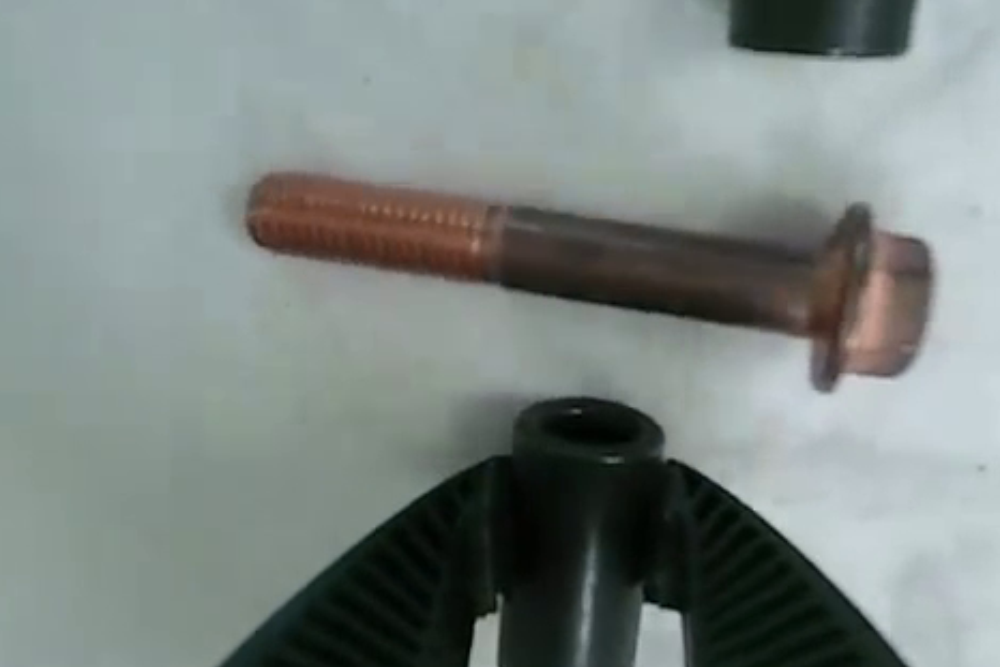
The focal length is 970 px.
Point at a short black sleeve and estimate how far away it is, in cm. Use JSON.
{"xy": [578, 597], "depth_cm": 12.5}
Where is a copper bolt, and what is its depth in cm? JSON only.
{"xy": [582, 256], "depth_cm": 12.4}
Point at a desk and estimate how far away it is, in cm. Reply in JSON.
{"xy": [91, 16], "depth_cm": 12.4}
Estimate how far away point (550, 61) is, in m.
0.122
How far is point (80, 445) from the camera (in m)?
0.148
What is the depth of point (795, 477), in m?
0.141
